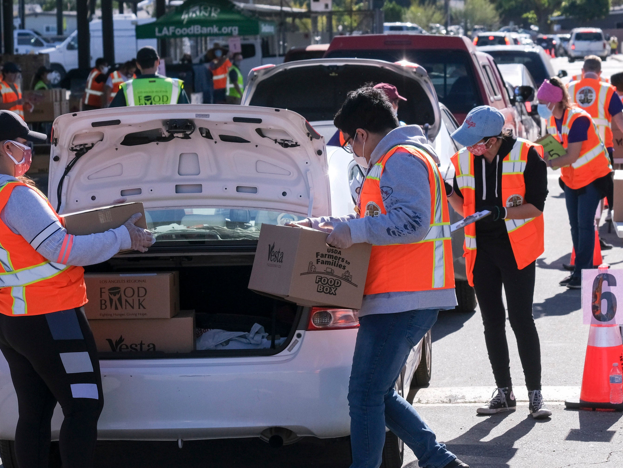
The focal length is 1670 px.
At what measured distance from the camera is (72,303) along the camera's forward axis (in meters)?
6.74

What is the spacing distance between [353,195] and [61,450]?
165 inches

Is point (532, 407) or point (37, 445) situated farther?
point (532, 407)

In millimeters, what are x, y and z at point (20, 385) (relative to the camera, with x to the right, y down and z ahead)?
(-1202, 626, 6895)

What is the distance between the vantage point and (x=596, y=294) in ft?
31.0

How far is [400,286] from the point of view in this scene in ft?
22.0

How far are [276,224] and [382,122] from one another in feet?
3.39

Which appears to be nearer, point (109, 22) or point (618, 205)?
point (618, 205)

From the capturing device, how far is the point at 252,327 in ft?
28.3

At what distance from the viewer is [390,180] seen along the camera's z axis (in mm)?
6559

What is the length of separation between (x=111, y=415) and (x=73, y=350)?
67 centimetres

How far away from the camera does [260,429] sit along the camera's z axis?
283 inches

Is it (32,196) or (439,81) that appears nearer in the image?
(32,196)

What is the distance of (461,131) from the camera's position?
8819 mm

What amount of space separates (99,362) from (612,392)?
3.44 meters

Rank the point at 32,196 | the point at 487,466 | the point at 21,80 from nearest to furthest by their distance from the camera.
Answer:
1. the point at 32,196
2. the point at 487,466
3. the point at 21,80

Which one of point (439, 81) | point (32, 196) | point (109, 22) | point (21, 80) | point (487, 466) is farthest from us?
point (109, 22)

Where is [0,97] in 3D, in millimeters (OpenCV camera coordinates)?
(-4811, -2115, 25850)

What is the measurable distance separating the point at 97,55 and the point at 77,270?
2343 inches

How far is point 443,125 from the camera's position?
1428cm

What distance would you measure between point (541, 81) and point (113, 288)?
22451 mm

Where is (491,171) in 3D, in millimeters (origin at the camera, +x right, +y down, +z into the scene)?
(992, -342, 9190)

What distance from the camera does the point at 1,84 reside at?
2584 centimetres
